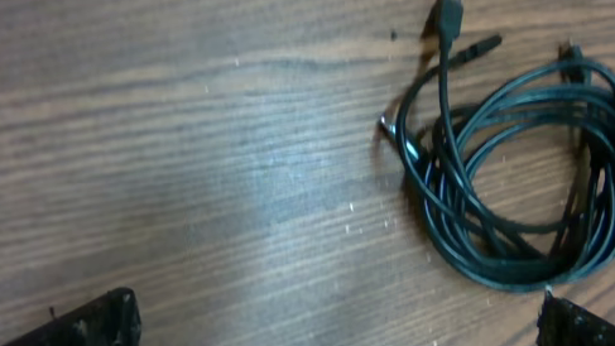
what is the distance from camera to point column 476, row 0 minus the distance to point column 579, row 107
Around 3.1 centimetres

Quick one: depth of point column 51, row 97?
Around 18.0 centimetres

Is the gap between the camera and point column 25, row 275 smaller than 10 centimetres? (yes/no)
No

